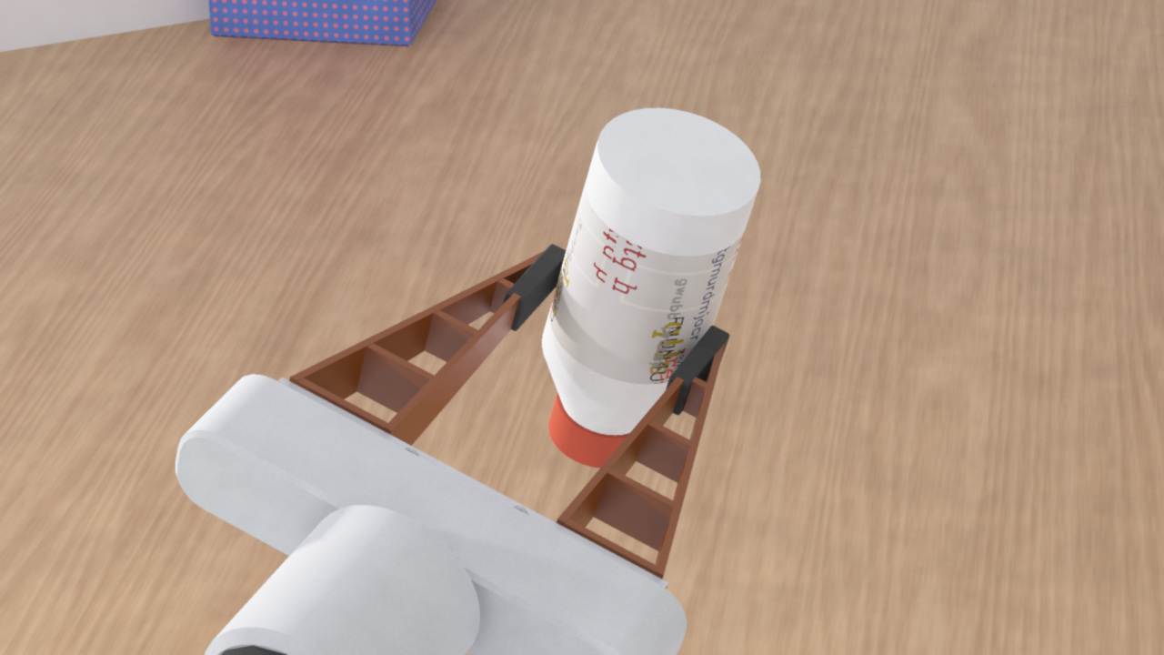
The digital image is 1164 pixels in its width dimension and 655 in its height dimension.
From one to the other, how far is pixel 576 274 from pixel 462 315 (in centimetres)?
3.5

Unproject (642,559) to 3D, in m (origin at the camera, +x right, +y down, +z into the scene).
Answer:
(0.016, 0.062, 0.790)

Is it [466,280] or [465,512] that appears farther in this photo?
[466,280]

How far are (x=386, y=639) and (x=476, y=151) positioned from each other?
241.1 cm

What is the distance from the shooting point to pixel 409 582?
74.7cm

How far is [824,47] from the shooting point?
338.9 centimetres

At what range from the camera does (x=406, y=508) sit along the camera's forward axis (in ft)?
2.56

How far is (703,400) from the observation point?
848 millimetres

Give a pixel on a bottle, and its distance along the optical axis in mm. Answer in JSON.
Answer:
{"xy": [642, 270], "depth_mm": 845}

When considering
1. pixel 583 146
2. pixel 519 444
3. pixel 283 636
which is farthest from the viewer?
pixel 583 146

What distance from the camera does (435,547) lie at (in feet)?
2.49

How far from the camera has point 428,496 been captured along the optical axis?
30.89 inches

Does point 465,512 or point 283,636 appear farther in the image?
point 465,512

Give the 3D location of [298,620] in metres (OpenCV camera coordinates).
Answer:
(-0.069, 0.072, 0.728)

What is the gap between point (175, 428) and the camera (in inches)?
102.07

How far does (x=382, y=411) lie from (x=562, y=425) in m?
1.72

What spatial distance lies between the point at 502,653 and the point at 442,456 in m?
1.77

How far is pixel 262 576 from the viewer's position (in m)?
2.37
